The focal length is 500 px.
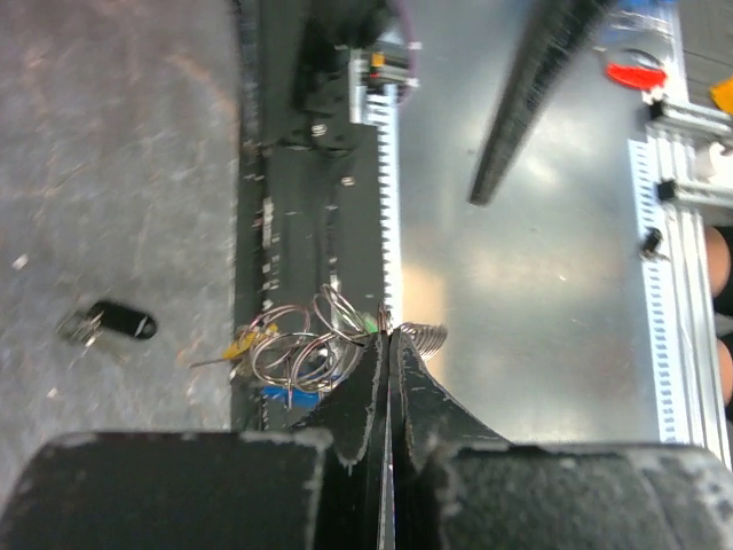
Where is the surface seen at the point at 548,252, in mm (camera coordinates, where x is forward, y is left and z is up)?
(549, -206, 25)

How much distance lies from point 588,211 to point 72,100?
0.534m

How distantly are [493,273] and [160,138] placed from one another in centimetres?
34.0

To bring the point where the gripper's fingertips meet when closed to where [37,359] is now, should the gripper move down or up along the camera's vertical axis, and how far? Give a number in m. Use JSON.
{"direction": "down", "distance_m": 0.042}

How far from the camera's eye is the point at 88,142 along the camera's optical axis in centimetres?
40.3

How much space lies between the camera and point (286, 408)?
1.383 ft

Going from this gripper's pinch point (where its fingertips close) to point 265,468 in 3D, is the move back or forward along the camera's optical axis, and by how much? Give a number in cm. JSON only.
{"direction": "back", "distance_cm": 11.7}

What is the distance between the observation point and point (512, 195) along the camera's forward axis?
1.782ft

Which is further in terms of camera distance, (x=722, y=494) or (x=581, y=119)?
(x=581, y=119)

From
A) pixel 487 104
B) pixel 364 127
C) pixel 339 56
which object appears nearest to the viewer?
pixel 339 56

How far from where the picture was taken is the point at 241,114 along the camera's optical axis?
0.451 m

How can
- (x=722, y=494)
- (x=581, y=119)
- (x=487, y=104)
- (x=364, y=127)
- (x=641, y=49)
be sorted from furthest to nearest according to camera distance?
1. (x=641, y=49)
2. (x=581, y=119)
3. (x=487, y=104)
4. (x=364, y=127)
5. (x=722, y=494)

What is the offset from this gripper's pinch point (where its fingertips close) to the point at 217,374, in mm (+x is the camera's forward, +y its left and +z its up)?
(261, 128, -62)

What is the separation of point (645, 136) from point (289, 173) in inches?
19.23

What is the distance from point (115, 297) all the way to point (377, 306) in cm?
21.7

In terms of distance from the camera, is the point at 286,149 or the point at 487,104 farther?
the point at 487,104

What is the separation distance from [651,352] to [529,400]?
195 millimetres

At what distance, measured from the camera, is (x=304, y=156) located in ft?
1.520

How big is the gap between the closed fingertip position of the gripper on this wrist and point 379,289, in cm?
32.0

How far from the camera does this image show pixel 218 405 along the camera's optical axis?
40.7cm

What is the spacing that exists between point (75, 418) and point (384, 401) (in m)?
0.360

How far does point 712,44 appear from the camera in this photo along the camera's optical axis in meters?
2.111

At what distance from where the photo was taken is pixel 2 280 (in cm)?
36.9

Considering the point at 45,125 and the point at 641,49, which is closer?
the point at 45,125

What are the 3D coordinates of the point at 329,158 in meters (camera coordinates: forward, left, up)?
(0.471, 0.034, 0.110)

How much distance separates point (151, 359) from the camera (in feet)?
1.296

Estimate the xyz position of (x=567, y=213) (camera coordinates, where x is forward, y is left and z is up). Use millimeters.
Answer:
(568, -237, 72)
